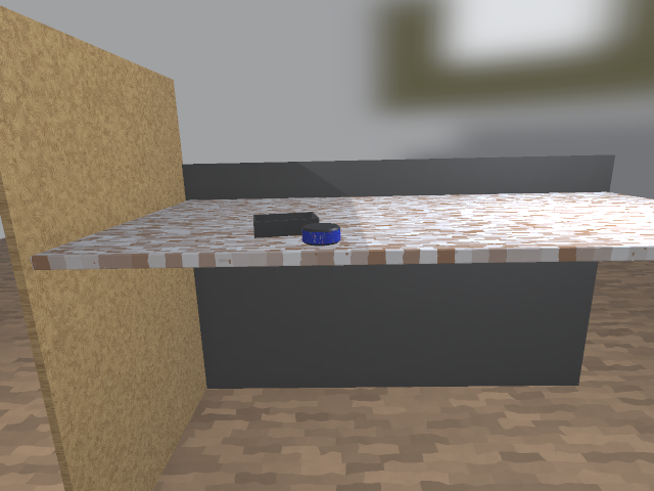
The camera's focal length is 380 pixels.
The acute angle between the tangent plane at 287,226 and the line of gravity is 0°.
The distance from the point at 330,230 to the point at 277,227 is 156 mm.
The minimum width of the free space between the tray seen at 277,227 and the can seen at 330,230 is 35 mm.
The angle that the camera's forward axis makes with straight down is 76°.
